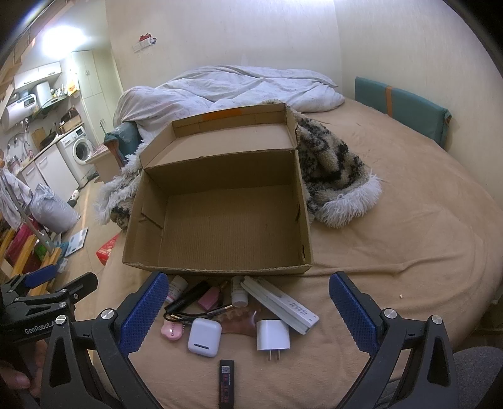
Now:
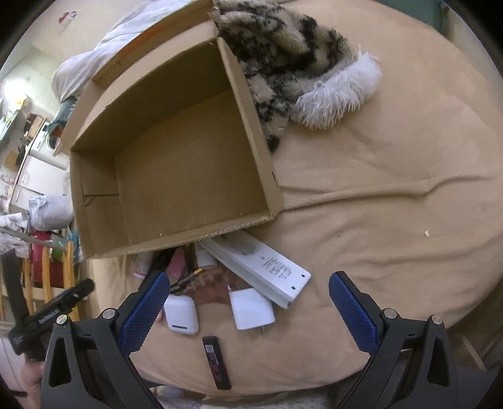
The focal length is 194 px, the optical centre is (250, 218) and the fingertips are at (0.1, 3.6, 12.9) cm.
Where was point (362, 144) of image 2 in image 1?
[361, 241]
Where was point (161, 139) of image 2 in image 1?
[219, 202]
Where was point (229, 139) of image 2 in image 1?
[274, 220]
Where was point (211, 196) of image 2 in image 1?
[251, 256]
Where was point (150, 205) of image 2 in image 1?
[193, 248]
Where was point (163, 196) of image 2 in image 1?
[207, 245]
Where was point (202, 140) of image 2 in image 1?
[253, 215]
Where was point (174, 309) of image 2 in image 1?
[201, 329]
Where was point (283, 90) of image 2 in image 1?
[314, 196]
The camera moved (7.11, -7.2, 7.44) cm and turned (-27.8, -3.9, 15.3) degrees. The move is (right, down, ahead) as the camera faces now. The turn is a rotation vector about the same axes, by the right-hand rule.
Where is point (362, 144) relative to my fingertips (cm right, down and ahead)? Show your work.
Match in image 1: (361, 241)
Lens distortion: too large to triangulate
Depth ≈ 20.5 cm
Right of the camera ≈ 14.4 cm
Down from the camera ≈ -9.4 cm
From the fingertips = (right, down, depth) - fingertips = (14.4, -9.4, 20.5) - (0.1, 3.6, 12.9) = (14.3, -13.0, 7.6) cm
Would the fingertips close on that exact spot? no
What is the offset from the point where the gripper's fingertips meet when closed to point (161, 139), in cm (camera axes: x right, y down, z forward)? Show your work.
Match in image 1: (219, 202)
Lens distortion: too large to triangulate
Depth ≈ 26.2 cm
Right of the camera ≈ -13.8 cm
Down from the camera ≈ -12.2 cm
From the fingertips = (right, down, depth) - fingertips = (-13.8, -12.2, 26.2) - (0.1, 3.6, 12.9) = (-13.9, -15.8, 13.3) cm
Would the fingertips close on that exact spot? no
